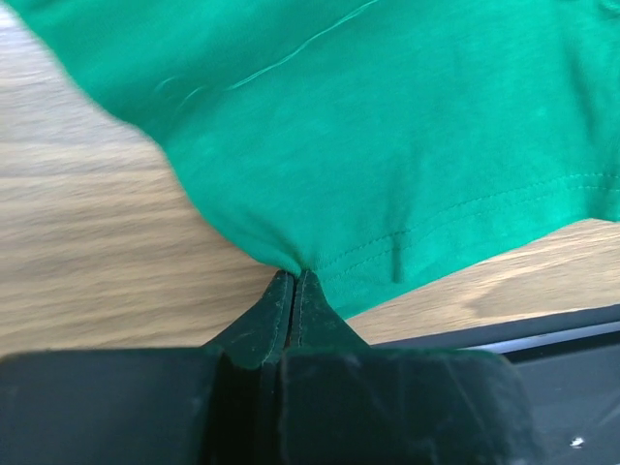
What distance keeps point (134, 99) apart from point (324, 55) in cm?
5.9

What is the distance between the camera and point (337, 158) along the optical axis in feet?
0.440

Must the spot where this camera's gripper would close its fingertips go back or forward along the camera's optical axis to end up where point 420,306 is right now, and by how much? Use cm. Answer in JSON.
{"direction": "forward", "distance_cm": 2.2}

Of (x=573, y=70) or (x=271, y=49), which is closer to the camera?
(x=271, y=49)

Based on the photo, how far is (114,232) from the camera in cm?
12.9

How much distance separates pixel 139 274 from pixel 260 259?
0.044m

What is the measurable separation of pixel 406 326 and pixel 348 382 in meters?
0.152

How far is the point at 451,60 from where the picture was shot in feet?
0.413

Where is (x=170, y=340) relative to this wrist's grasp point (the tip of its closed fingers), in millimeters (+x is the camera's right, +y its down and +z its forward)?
(-52, 25, 3)

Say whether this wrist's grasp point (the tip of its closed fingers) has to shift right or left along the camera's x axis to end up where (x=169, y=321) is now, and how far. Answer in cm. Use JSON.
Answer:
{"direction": "left", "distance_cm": 5.1}

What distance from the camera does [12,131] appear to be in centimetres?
10.9

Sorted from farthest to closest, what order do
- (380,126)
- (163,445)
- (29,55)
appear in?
(380,126) → (29,55) → (163,445)

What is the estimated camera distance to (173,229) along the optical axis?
0.434 feet

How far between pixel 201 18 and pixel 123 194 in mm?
59

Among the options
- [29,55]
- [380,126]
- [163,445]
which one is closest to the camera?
[163,445]

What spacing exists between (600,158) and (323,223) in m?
0.117

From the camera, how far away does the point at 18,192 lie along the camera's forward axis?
11.7 cm

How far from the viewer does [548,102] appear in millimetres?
141

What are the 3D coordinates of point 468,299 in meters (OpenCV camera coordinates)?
(0.073, 0.029, 0.176)

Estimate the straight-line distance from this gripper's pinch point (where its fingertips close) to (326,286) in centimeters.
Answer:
1.2

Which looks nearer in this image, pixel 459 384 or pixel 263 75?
pixel 459 384

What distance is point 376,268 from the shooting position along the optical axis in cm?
15.4

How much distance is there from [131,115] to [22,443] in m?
0.105

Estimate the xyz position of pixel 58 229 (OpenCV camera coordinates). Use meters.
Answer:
(-0.084, -0.003, 0.124)

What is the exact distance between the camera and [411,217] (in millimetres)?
149

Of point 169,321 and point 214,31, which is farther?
point 169,321

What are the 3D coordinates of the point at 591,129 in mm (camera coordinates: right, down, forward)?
(110, -43, 148)
